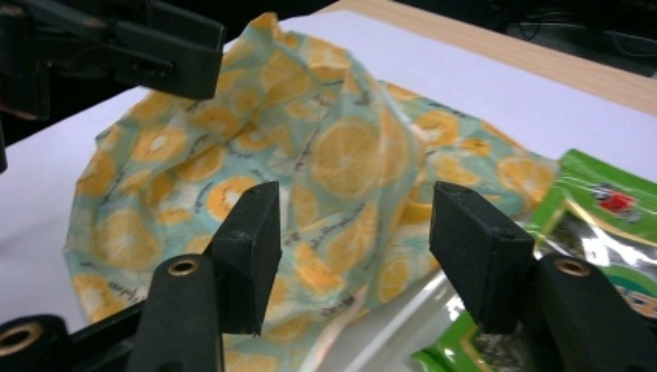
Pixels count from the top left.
[request] Which is further into the scene, the bag at 341,155 or the pack at 612,233?
[reply] the bag
[request] In this image, which is closer: the surface at 564,17 or the surface at 140,124?
[reply] the surface at 140,124
[request] Quick one: depth of the surface at 234,282? Give it in centimeters.
[reply] about 7 centimetres
[request] In terms of distance from the camera, does the surface at 417,287 exceed the surface at 22,268?
[reply] no
[request] For this image, determine the depth of the surface at 36,39. Give it in centimeters.
[reply] about 11 centimetres
[request] Distance from the bag at 341,155 to the surface at 36,39? Give it in centimeters.
[reply] about 15 centimetres
[request] Depth estimate for the surface at 250,151, please. Give it in centimeters.
[reply] about 33 centimetres
[request] Measure the straight-line distance from the surface at 140,124 to the pack at 612,233. Give it in centimeters.
[reply] about 33 centimetres
